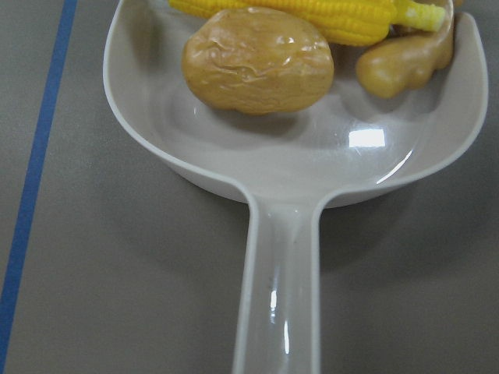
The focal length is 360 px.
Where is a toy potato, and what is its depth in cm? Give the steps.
Location: (257, 59)
Edges: (182, 61), (333, 61)
Size in pixels = 333 - 182 = 151 px
True size: about 8.6 cm
Distance from the camera = focal length * true size / size in pixels = 360 * 8.6 / 151 = 20.5 cm
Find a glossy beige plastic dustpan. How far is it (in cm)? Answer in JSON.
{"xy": [281, 258], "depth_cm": 17.5}
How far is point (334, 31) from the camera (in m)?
0.219
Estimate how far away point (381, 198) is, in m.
0.230
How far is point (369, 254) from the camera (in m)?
0.219
